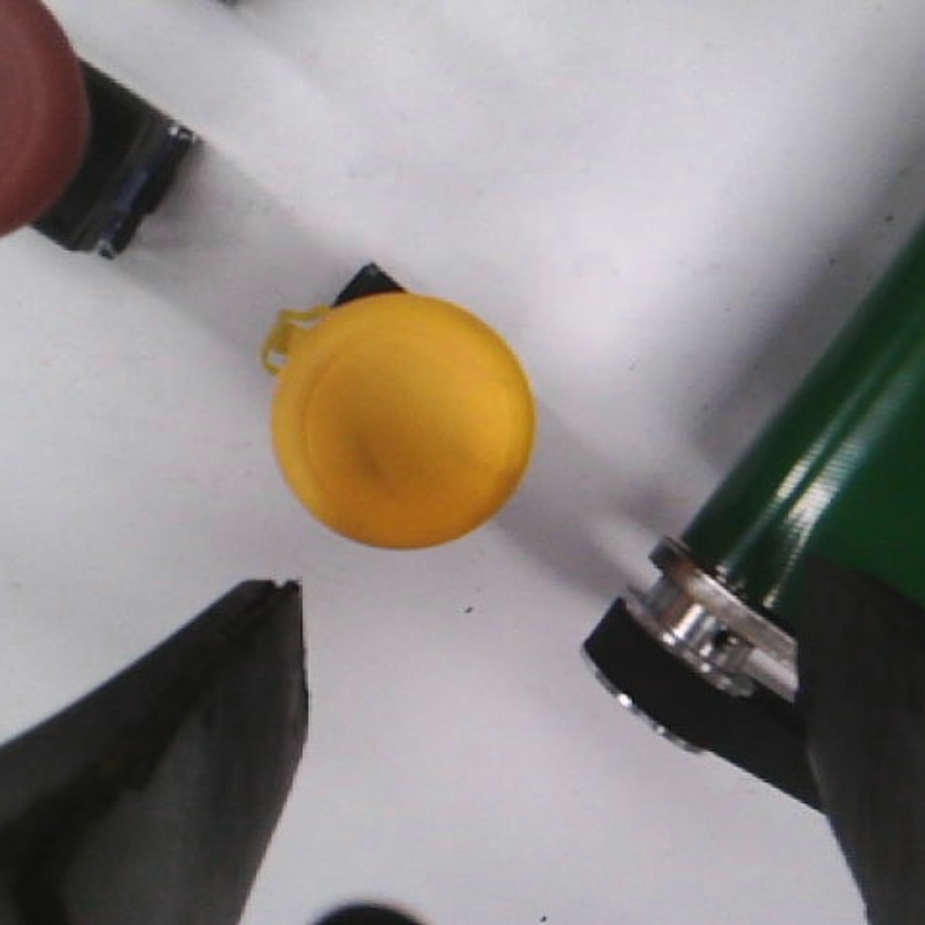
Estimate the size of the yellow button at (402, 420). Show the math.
True span ≈ 3.8 cm
Edges: (275, 435), (533, 406)
Span in the image = √((533 − 275)² + (435 − 406)²) = 260 px
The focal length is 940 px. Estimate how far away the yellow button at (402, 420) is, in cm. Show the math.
Distance from the camera = focal length × true span / span in the image = 940 × 3.8 / 260 = 13.7 cm
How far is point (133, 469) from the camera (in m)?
0.203
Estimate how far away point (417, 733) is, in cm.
22.4
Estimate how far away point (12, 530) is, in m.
0.201
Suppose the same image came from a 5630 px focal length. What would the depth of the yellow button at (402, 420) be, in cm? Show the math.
Distance from the camera = focal length × true span / span in the image = 5630 × 3.8 / 260 = 82.3 cm
